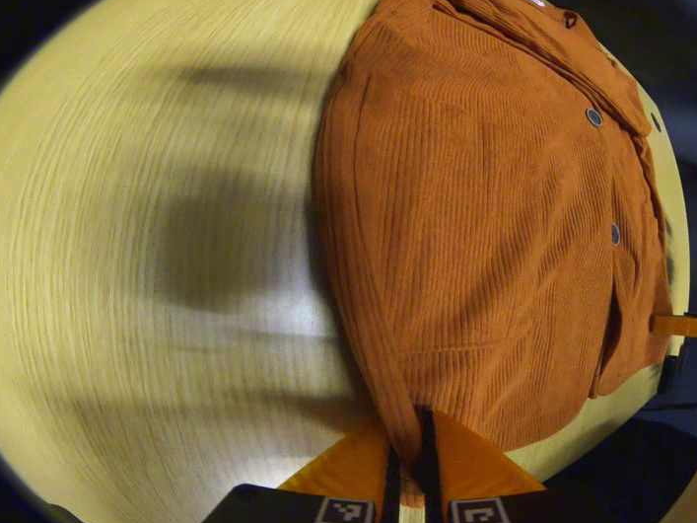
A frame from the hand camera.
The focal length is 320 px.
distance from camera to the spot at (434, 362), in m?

The camera is 0.133m from the spot at (434, 362).

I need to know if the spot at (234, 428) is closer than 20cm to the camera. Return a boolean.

true

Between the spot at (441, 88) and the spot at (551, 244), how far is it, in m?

About 0.127m apart.

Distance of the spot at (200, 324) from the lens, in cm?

Roughly 11.4cm.

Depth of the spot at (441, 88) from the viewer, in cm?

I'd estimate 14.3cm.

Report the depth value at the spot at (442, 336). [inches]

About 5.3in.

